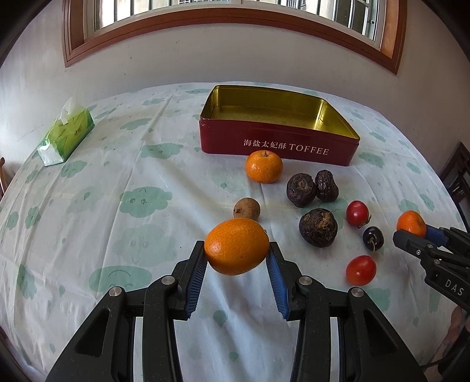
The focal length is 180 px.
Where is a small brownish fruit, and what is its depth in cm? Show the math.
Location: (247, 207)
Edge pixels: (234, 206), (260, 210)
Span in pixels = sqrt((260 - 234)**2 + (210 - 206)**2) = 26 px
Actual span ~ 2.4 cm
Depth = focal length * actual span / span in pixels = 180 * 2.4 / 26 = 16.6 cm
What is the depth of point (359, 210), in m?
0.163
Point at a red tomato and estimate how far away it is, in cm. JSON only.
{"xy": [361, 269], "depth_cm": 12.0}
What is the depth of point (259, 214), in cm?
18.1
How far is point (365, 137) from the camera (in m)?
0.325
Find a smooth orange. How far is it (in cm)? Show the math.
Location: (237, 244)
Edge pixels: (207, 260), (265, 231)
Span in pixels = sqrt((265 - 207)**2 + (260 - 231)**2) = 65 px
Actual span ~ 3.8 cm
Depth = focal length * actual span / span in pixels = 180 * 3.8 / 65 = 10.5 cm
